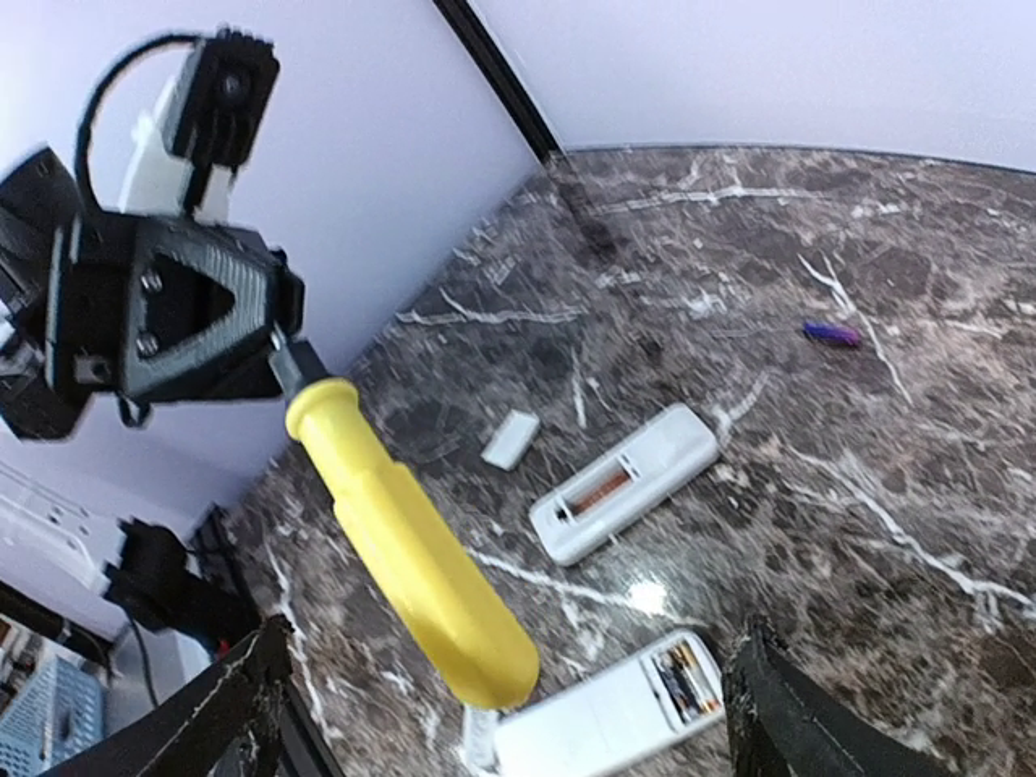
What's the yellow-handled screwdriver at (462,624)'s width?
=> 1.9 centimetres.
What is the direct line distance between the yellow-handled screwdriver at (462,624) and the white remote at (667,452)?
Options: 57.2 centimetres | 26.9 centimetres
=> 26.9 centimetres
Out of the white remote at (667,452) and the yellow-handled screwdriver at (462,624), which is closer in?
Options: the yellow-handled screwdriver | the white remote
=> the yellow-handled screwdriver
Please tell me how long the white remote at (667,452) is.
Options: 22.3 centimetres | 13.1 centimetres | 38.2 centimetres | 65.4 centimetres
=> 13.1 centimetres
